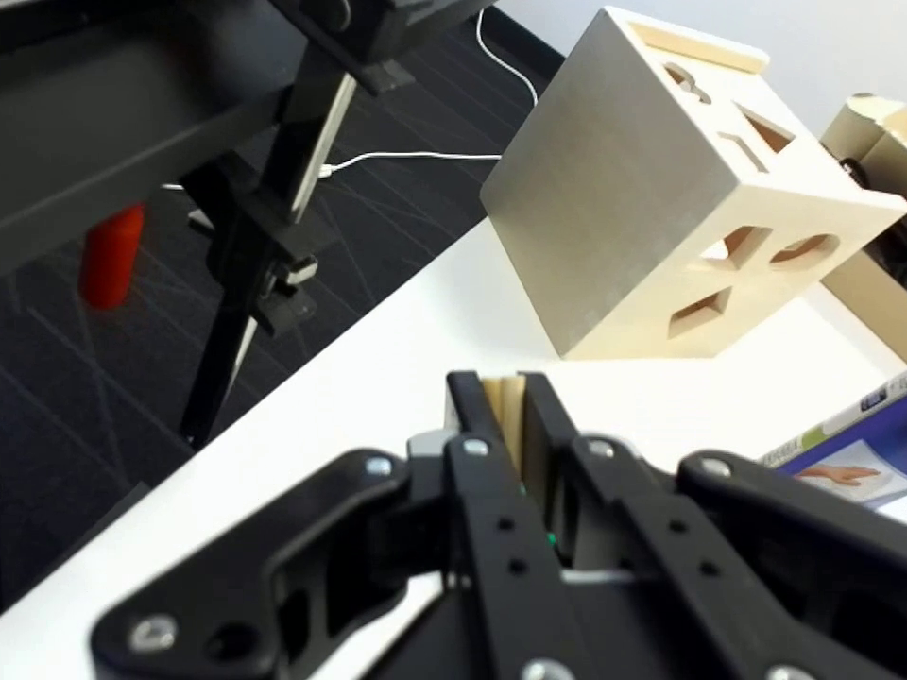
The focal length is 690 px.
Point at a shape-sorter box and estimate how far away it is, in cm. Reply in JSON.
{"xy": [609, 190], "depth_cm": 37.8}
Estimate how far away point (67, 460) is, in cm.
106.0
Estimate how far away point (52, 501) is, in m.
1.015
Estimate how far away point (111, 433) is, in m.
1.112
